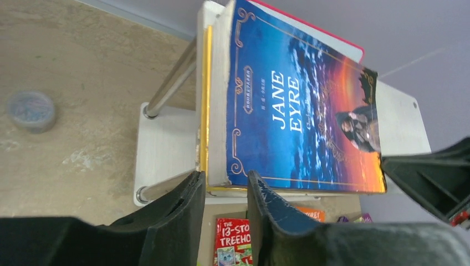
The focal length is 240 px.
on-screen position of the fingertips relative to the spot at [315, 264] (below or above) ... above
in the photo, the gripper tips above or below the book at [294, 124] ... below
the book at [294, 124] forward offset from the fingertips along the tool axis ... 2.4 in
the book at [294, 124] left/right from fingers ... right: 2.2 in
